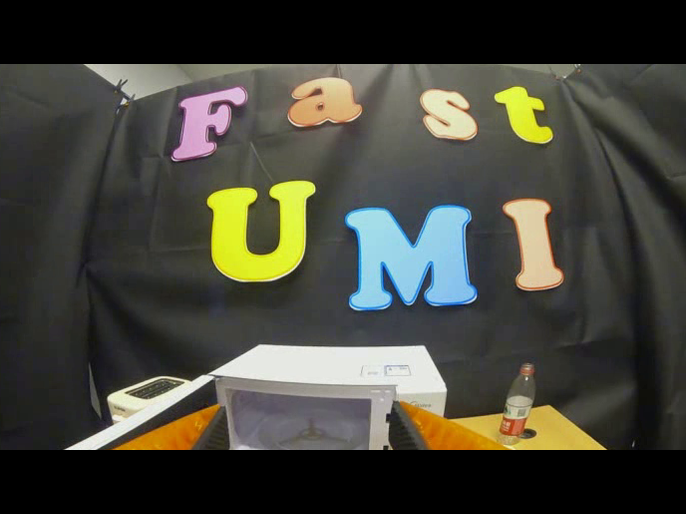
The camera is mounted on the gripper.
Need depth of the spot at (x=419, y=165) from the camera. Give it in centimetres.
88.5 centimeters.
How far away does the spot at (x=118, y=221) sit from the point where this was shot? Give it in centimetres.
88.5 centimeters.
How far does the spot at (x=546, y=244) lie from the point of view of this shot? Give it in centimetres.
81.9 centimeters.
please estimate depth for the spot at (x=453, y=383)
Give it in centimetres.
76.7 centimeters.
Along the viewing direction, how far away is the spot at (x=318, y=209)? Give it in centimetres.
87.5 centimeters.
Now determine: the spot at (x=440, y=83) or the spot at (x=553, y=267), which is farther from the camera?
The spot at (x=440, y=83).
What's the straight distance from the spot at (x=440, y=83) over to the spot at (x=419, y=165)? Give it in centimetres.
41.4 centimeters.
